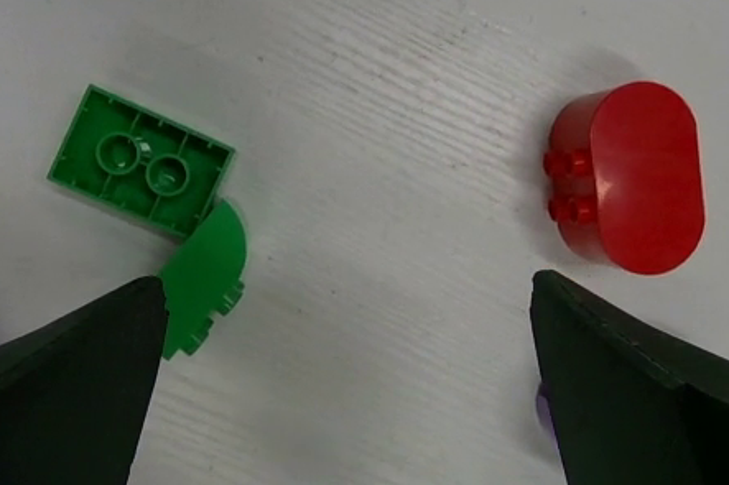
If x increases rightward in the image, is the image x of the red round lego @ [621, 161] minus the image x of the green lego @ [124, 157] positive or negative?
Positive.
Does nudging the red round lego @ [621, 161] toward the right edge of the picture mean closing in on the green lego @ [124, 157] sideways?
No.
